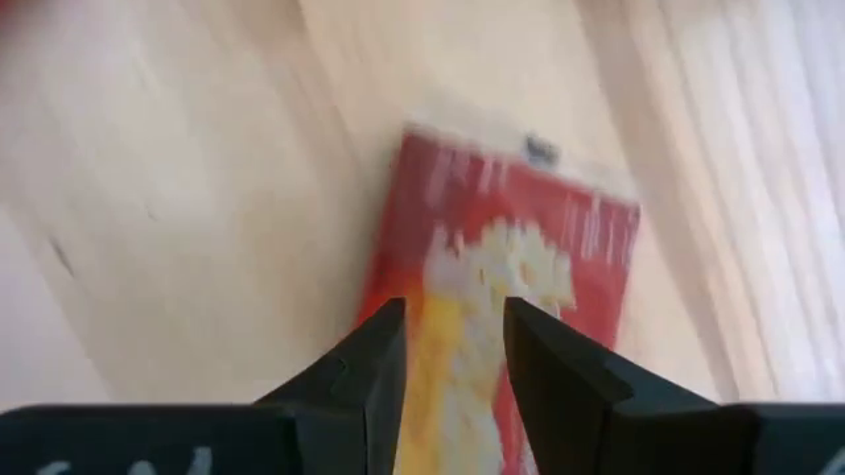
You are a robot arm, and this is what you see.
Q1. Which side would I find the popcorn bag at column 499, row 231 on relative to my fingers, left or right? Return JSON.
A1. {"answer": "right"}

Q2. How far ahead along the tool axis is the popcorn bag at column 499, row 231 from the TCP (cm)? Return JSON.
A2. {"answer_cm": 4.4}

